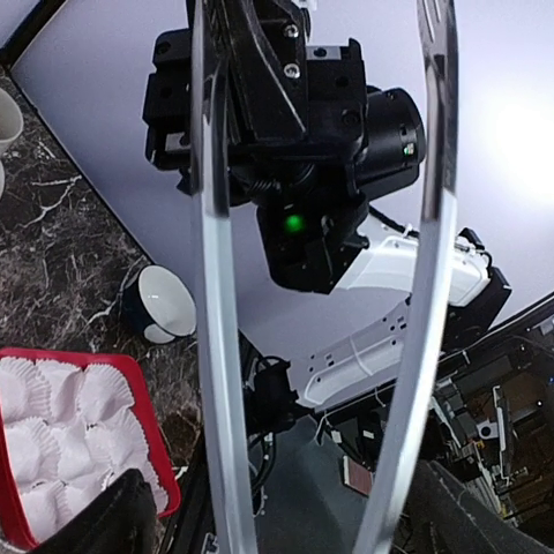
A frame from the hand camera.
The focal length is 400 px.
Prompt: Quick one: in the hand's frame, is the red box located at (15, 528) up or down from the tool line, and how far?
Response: Down 19.0 centimetres.

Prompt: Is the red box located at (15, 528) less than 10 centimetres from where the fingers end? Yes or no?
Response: No.

